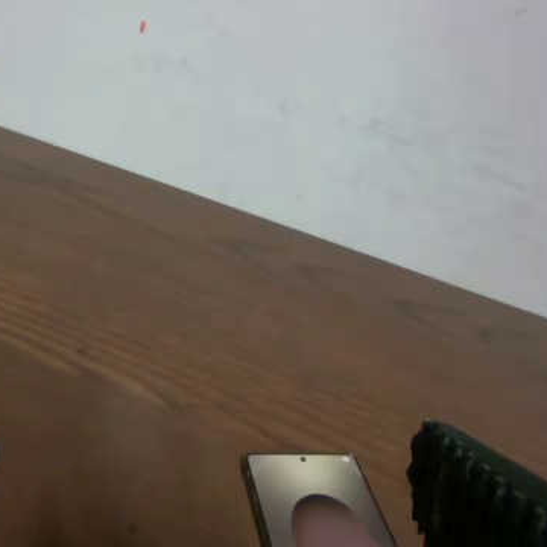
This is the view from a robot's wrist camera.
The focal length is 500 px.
The sideways correction needed to align the end effector with the phone at (312, 500) is 6 centimetres right.
Looking through the camera, the phone at (312, 500) is about 28 centimetres away.
